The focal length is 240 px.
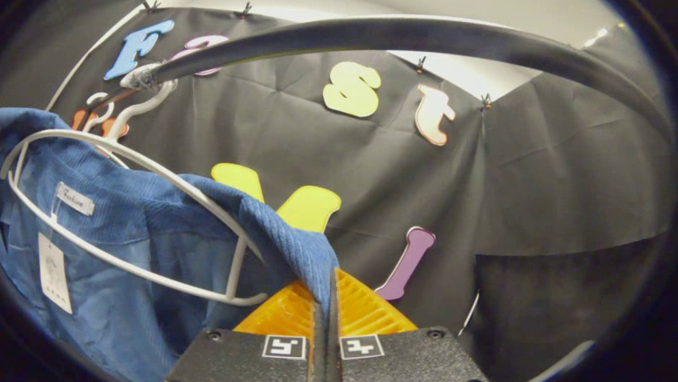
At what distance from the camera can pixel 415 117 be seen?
79.6 cm

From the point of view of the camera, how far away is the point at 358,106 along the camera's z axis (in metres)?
0.723

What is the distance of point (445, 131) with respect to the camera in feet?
2.740

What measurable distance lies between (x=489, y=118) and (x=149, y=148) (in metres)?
1.354

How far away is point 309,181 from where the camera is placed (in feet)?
2.018

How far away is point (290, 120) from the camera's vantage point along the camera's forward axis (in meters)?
0.636

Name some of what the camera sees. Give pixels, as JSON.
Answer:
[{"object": "loaded hanger", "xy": [131, 217]}, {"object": "garment", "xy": [117, 275]}, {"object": "empty hanger", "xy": [98, 110]}, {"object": "rail", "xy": [439, 37]}]

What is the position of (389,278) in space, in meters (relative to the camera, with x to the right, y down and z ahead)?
(0.151, 0.292, 0.645)

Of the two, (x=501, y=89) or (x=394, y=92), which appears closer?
(x=394, y=92)

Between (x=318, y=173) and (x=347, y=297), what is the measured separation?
1.743 feet

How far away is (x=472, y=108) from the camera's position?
3.114 ft

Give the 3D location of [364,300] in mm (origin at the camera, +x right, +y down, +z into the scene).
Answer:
(14, 65, 110)

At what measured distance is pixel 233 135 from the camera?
571 millimetres

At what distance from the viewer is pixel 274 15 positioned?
683mm

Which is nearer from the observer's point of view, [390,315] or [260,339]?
[260,339]

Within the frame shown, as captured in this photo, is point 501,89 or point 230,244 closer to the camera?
point 230,244

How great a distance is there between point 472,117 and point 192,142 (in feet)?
3.687

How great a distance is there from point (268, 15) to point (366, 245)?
3.389 feet
